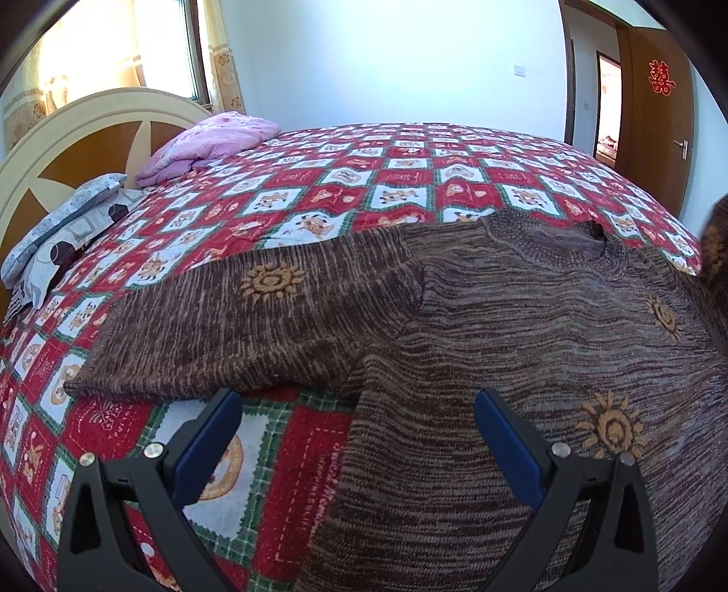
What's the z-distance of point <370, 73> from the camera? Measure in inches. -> In this image, the depth of point <370, 73> is roughly 58.6 in.
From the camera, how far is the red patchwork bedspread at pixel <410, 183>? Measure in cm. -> From the viewpoint of this photo, the red patchwork bedspread at pixel <410, 183> is 39.3 cm away.
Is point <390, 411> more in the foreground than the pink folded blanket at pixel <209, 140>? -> Yes.
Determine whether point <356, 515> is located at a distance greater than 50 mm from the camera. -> Yes.
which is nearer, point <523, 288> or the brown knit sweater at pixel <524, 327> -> From the camera's viewpoint, the closer of point <523, 288> and the brown knit sweater at pixel <524, 327> is the brown knit sweater at pixel <524, 327>.
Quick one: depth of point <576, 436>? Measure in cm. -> The camera sees point <576, 436> at a depth of 9.8 cm.
